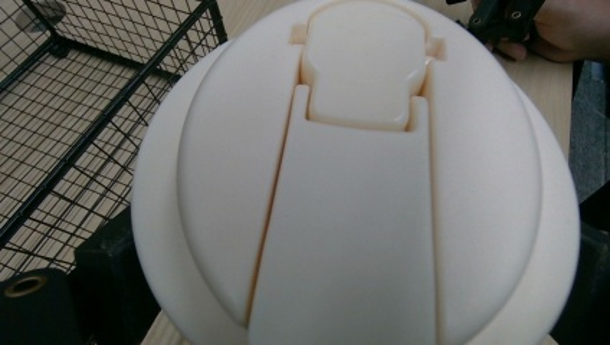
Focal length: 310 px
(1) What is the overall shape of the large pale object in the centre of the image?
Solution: The large pale object is round.
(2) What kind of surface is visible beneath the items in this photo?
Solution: The items are on a light surface with a wood-grain appearance.
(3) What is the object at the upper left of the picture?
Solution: It is a black wire mesh basket.
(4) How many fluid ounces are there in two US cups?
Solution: 16 fluid ounces
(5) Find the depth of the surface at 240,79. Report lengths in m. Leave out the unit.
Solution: 0.070
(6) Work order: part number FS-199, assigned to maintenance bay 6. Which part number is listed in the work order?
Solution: The part number listed is FS-199.
